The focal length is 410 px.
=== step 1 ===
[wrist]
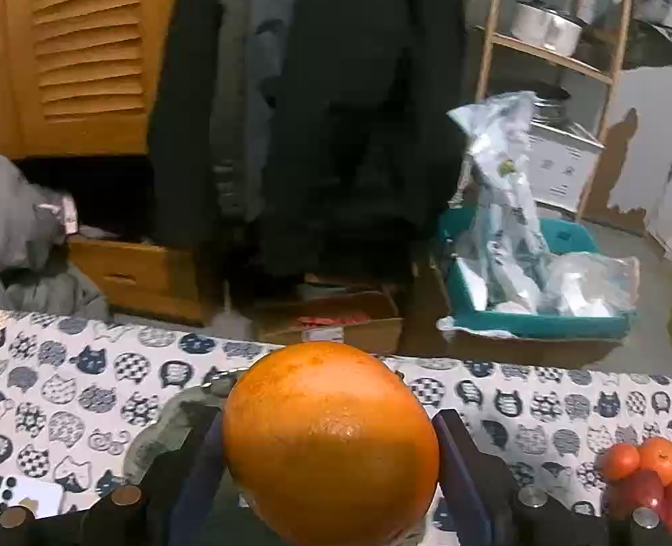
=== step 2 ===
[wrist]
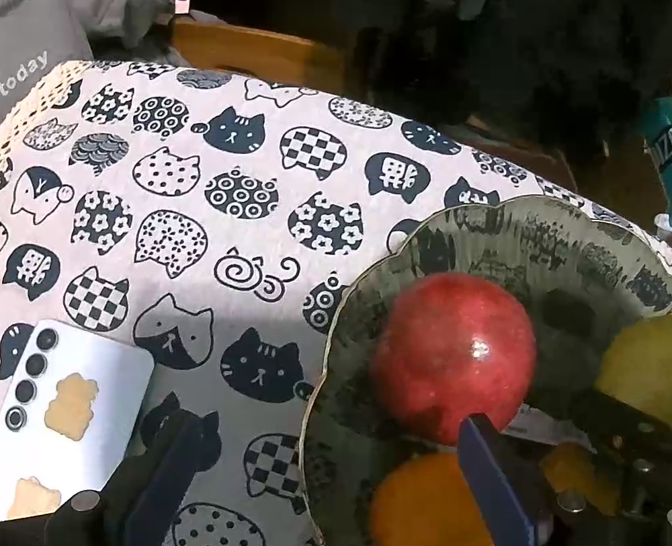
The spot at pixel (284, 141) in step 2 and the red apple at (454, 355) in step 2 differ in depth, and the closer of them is the red apple at (454, 355) in step 2.
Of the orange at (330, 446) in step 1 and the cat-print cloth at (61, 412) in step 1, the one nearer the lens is the orange.
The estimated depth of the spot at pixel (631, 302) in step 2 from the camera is 8.9 in.
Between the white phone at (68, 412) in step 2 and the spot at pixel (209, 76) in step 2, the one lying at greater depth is the spot at pixel (209, 76) in step 2.
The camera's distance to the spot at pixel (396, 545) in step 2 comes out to 4.5 in.
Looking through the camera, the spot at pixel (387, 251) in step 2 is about 8.9 in away.
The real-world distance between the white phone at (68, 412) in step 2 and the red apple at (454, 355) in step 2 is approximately 6.7 in.
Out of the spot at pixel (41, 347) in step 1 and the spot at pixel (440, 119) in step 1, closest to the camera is the spot at pixel (41, 347) in step 1.
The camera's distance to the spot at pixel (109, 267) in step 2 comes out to 8.0 in.
